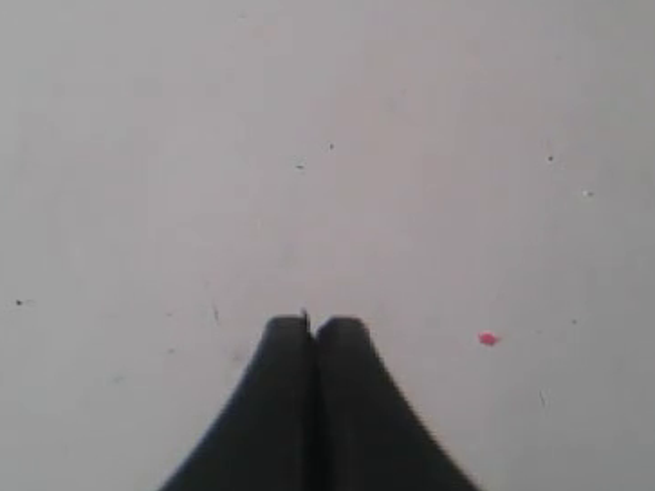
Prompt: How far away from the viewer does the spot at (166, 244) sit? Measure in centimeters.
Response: 26.8 cm

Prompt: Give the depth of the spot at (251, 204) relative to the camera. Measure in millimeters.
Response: 277 mm

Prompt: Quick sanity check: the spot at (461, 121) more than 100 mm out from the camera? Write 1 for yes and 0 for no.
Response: 1

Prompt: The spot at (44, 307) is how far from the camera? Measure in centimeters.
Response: 25.6 cm

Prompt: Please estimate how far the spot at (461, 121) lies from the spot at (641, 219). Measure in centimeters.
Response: 6.5 cm

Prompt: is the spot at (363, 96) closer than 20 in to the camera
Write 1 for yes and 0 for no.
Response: 1

